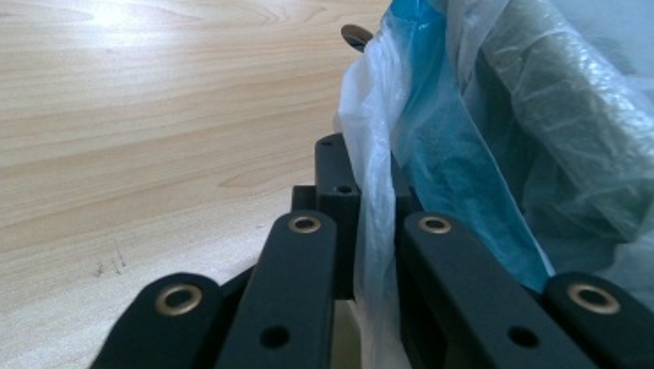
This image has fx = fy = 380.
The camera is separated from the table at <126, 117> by 25.1 cm.
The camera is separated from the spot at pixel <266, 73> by 33.0 cm.
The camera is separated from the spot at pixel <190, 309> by 5.8 cm.
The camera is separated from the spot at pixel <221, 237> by 23.3 cm.
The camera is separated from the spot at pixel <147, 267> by 20.7 cm.
